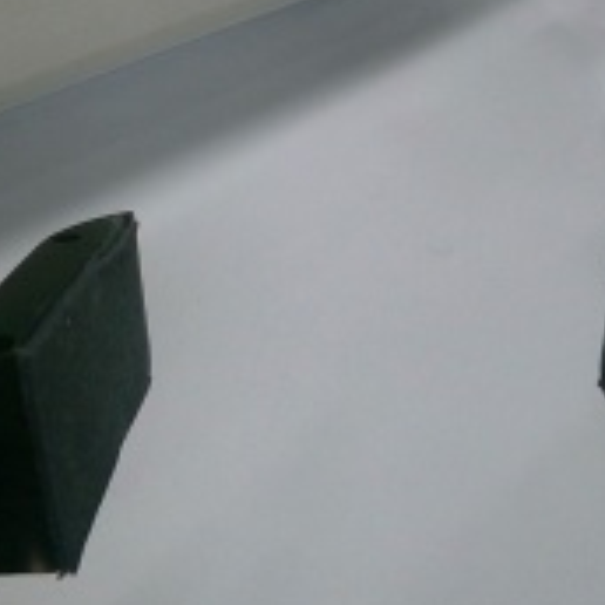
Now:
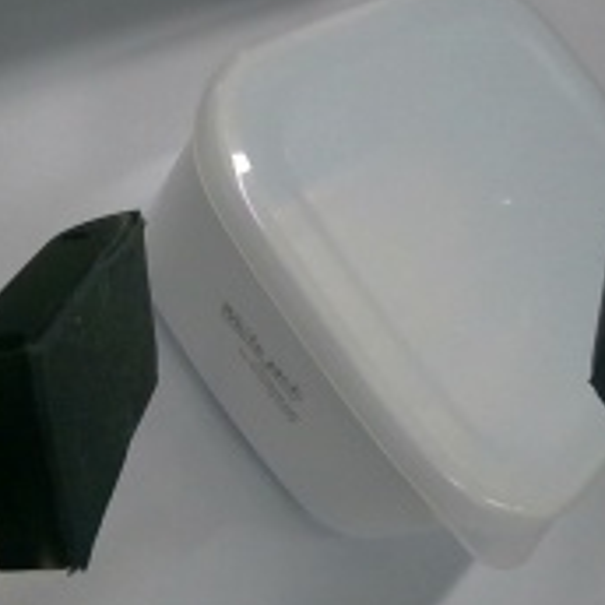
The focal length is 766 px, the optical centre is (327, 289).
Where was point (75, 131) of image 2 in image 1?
[205, 213]
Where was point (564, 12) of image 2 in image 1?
[602, 47]
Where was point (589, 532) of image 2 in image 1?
out of view
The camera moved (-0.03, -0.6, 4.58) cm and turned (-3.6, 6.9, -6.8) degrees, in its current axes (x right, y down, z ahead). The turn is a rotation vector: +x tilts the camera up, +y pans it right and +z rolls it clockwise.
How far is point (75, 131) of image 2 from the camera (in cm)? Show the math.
Match in image 1: (205, 213)
Lens distortion: small
Without the rotation = (205, 213) rotated by (3.6, -6.9, 6.8) degrees = (120, 141)
Disparity in x = 120 − 75 = 45 px
Pixels from centre = 120 − 327 = -207 px
Depth = (focal length × move right − pixels from centre × move ahead) ÷ disparity = (766 × (-0.03) − (-207) × 4.58) ÷ 45 = (-22.98 − (-948.06)) ÷ 45 = 925.08 ÷ 45 = 20.6 cm
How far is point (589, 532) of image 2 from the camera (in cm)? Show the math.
Match in image 1: out of view, so can't triangulate
Depth ≈ 23.5 cm
